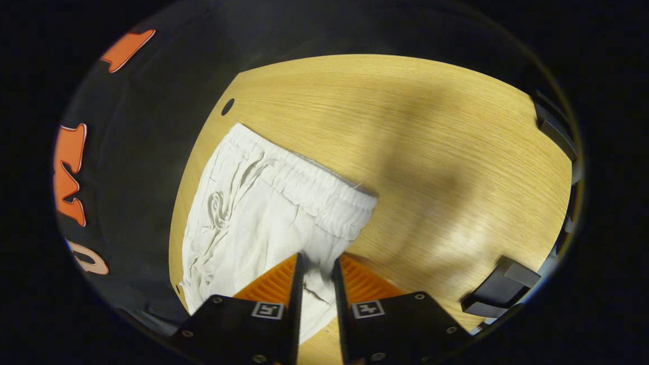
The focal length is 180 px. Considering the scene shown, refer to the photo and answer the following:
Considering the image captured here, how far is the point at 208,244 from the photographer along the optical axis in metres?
0.247

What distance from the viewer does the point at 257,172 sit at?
21.4 centimetres

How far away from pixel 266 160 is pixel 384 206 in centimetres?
15.1

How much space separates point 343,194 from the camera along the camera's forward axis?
147mm

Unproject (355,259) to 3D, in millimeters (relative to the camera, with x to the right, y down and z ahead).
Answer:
(26, 72, 134)

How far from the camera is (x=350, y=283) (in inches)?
3.62

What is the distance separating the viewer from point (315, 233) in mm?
148

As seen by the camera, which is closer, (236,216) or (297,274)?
(297,274)

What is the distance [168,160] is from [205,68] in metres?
0.354

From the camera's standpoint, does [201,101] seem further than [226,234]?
Yes

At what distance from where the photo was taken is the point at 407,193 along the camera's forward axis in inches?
4.95

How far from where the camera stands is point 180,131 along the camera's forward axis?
15.56 inches

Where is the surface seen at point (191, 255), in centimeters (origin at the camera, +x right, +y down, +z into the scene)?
(-29.1, 18.6, 28.1)

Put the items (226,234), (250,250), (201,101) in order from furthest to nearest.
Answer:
(201,101) → (226,234) → (250,250)

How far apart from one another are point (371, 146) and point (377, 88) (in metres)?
0.082

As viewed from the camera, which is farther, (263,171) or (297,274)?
(263,171)

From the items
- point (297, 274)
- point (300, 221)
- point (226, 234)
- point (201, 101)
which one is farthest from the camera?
point (201, 101)

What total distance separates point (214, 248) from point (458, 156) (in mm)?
348

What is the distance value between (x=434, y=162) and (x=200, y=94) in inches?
24.10

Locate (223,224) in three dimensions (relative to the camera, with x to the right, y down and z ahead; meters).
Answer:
(-0.151, 0.072, 0.231)

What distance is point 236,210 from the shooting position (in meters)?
0.217

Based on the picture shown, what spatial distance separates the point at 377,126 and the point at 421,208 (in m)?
0.090

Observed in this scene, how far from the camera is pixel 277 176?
19.2 centimetres
